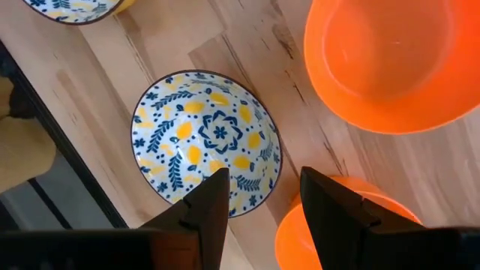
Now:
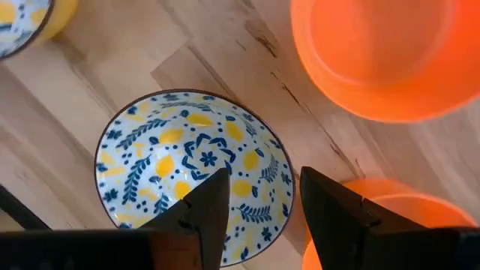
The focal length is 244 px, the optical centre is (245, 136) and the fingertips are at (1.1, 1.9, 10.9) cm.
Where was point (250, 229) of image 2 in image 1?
[241, 195]
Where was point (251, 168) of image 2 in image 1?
[253, 147]
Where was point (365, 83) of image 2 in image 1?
[363, 96]
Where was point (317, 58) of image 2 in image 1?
[326, 66]
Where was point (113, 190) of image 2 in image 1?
[142, 139]
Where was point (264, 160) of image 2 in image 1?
[264, 142]
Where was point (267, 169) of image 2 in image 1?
[265, 150]
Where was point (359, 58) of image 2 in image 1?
[362, 73]
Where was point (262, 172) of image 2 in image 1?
[261, 151]
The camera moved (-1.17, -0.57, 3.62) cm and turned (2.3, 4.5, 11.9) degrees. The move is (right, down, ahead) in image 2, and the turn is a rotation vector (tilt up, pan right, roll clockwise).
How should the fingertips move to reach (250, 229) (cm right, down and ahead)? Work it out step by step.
Match in image 1: (241, 195)
Lens distortion: small
Without the rotation = (241, 195) rotated by (-2.3, -4.5, -11.9) degrees = (235, 207)
Parallax in y = 207 - 229 = -22 px
Pixels from centre = 207 - 136 = 71 px
Depth = (focal length * move down - pixels from centre * move ahead) / parallax = (244 * (-0.57) - 71 * 3.62) / (-22) = (-139.08 - 257.02) / (-22) = -396.1 / (-22) = 18.0 cm
Right of the camera = (x - centre x) * depth / focal length = (250 - 245) * 18.0 / 244 = 0.4 cm
Down from the camera = (y - centre y) * depth / focal length = (229 - 136) * 18.0 / 244 = 6.9 cm
Offset = (right, down, depth) - fingertips = (0.4, 6.9, 18.0) - (1.1, 1.9, 10.9) = (-0.7, 5.0, 7.1) cm
If I closed now, would that point be between the fingertips? no
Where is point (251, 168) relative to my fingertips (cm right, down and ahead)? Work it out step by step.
Match in image 1: (253, 147)
Lens distortion: small
Without the rotation = (253, 147) rotated by (-2.3, -4.5, -11.9) degrees = (237, 157)
Parallax in x = 237 - 251 = -14 px
Pixels from centre = 237 - 245 = -8 px
Depth = (focal length * move right - pixels from centre * move ahead) / parallax = (244 * (-1.17) - (-8) * 3.62) / (-14) = (-285.48 - (-28.96)) / (-14) = -256.52 / (-14) = 18.3 cm
Right of the camera = (x - centre x) * depth / focal length = (251 - 245) * 18.3 / 244 = 0.5 cm
Down from the camera = (y - centre y) * depth / focal length = (168 - 136) * 18.3 / 244 = 2.4 cm
Offset = (right, down, depth) - fingertips = (0.5, 2.4, 18.3) - (1.1, 1.9, 10.9) = (-0.6, 0.5, 7.4) cm
If I closed now, would that point be between the fingertips? no
